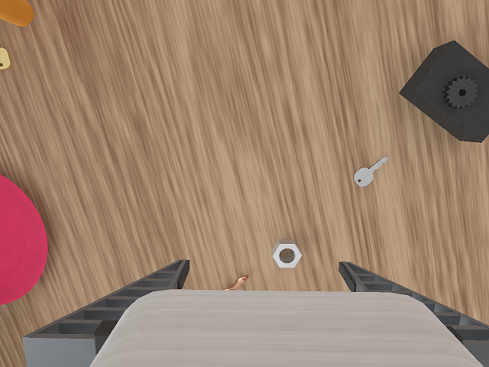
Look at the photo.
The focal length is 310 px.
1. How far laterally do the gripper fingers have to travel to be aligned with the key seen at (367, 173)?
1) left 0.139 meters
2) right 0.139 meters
2
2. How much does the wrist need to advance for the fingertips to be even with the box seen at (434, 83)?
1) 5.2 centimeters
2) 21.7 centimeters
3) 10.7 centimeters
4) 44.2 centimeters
2
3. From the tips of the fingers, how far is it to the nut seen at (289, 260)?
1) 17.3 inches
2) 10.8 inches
2
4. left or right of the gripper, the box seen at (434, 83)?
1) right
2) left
1
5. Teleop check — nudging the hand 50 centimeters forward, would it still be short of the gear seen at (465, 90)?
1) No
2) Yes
1
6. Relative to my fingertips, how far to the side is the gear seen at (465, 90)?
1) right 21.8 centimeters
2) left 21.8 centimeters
1
